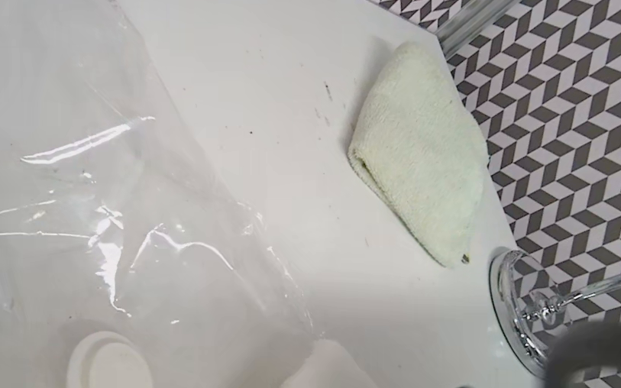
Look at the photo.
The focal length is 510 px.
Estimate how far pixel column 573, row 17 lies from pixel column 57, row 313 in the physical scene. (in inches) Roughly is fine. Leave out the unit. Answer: 29
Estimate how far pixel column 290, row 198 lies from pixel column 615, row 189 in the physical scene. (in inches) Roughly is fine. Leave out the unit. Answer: 19
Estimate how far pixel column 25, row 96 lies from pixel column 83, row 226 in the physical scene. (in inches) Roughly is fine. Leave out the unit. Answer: 3
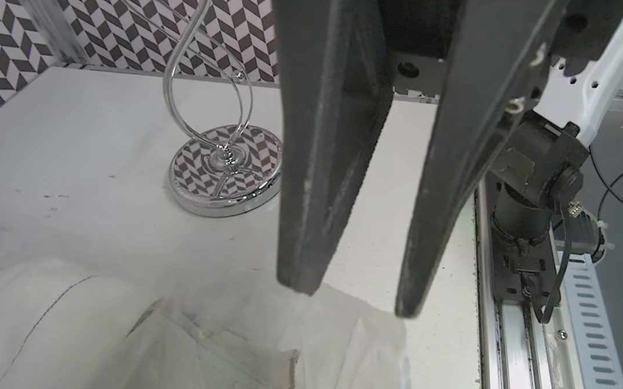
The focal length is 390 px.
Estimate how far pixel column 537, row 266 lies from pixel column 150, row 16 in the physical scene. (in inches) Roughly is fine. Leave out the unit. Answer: 27
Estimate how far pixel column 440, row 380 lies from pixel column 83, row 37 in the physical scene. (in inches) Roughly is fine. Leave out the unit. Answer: 31
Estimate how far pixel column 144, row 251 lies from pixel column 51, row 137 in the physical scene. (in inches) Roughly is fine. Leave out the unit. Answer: 10
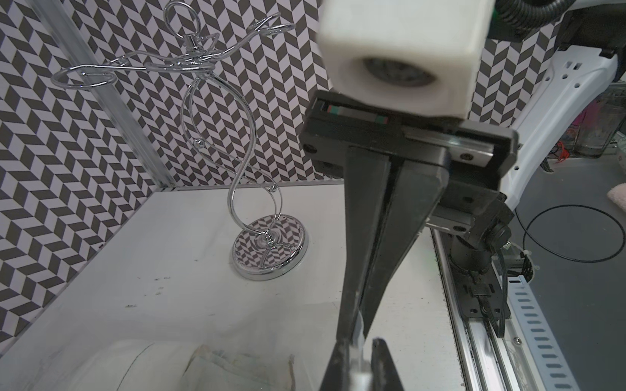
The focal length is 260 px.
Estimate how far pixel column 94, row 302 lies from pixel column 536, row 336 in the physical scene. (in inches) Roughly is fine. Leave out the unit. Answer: 28
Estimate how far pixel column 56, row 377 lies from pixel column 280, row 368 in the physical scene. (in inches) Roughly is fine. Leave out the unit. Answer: 13
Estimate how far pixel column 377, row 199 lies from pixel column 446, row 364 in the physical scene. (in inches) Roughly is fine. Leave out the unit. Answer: 13
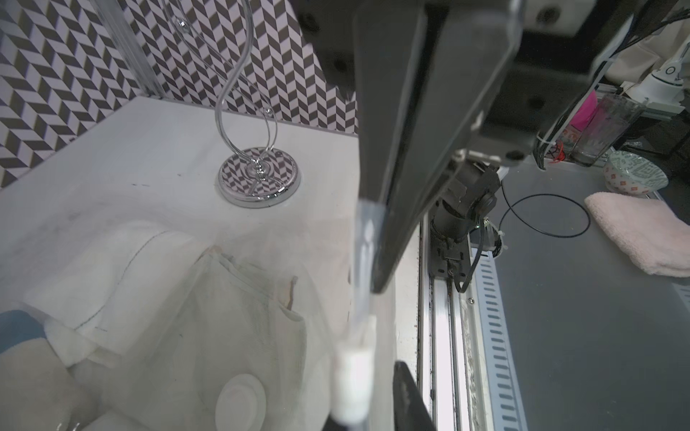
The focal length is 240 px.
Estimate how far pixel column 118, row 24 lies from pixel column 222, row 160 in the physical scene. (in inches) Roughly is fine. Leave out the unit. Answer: 15
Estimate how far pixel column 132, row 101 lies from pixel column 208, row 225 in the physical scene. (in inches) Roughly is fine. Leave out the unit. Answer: 17
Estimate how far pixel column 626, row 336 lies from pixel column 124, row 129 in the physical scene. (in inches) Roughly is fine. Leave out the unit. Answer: 39
